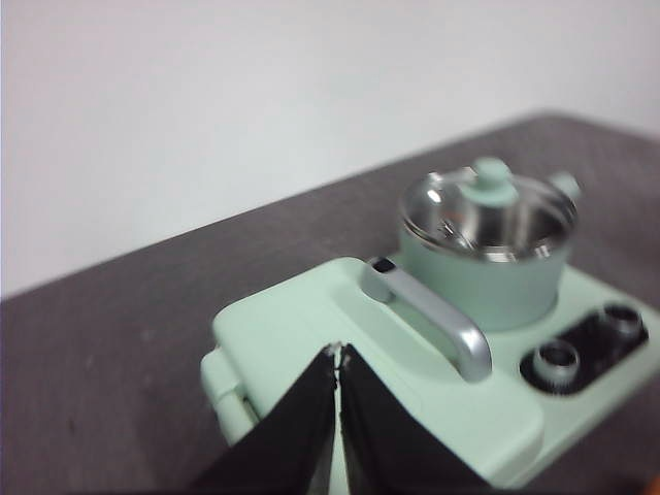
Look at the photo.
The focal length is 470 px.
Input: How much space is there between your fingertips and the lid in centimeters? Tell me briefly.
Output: About 34.0 cm from the lid.
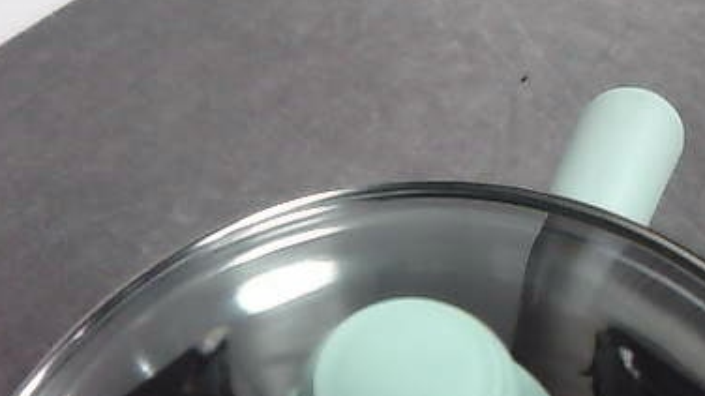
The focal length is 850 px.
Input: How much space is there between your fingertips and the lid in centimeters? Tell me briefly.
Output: About 7.6 cm from the lid.
